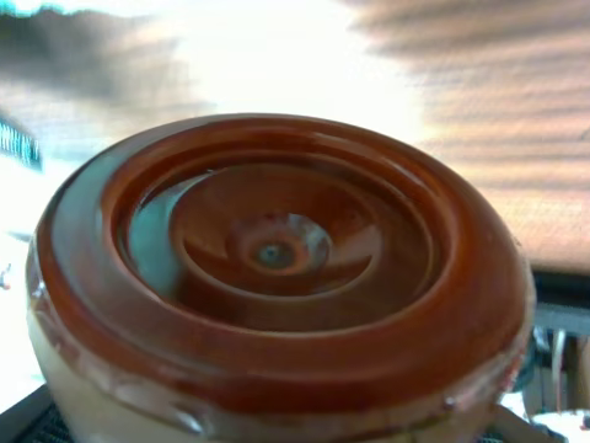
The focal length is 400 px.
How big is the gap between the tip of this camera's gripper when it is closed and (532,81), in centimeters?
9.4

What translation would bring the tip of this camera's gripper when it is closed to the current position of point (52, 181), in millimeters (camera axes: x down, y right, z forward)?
(-62, -162, 170)

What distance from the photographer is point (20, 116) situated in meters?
0.179

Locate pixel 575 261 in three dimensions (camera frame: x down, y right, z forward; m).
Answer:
(0.018, 0.129, 0.194)

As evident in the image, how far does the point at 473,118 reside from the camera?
11.6 cm

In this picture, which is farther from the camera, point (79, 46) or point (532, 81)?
point (79, 46)

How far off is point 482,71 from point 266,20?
54 mm

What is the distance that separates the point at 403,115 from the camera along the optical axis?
0.121 m

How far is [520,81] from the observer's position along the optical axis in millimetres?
100

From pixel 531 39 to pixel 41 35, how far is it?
137 millimetres

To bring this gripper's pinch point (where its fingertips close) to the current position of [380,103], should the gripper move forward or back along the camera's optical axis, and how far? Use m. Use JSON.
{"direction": "forward", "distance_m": 0.024}

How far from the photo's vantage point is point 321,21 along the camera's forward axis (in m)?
0.095

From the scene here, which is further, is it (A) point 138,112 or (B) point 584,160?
(A) point 138,112

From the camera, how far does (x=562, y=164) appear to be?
0.127 m

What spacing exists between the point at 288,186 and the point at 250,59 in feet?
0.141

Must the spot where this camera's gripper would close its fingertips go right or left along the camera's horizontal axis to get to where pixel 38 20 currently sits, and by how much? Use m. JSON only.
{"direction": "left", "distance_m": 0.070}

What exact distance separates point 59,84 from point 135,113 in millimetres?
30

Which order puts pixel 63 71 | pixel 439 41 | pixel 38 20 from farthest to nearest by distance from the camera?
1. pixel 63 71
2. pixel 38 20
3. pixel 439 41

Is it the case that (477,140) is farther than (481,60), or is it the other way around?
(477,140)

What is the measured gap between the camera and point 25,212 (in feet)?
1.281

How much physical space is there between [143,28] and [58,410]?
9.8 cm

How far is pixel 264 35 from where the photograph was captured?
0.102 m

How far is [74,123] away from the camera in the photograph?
0.174 metres

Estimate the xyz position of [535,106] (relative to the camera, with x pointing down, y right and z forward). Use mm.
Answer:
(-30, 61, 107)

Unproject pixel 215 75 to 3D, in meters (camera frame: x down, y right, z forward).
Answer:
(-0.045, -0.025, 0.122)

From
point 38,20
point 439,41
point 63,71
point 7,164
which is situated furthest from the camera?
point 7,164

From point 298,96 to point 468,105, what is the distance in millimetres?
48
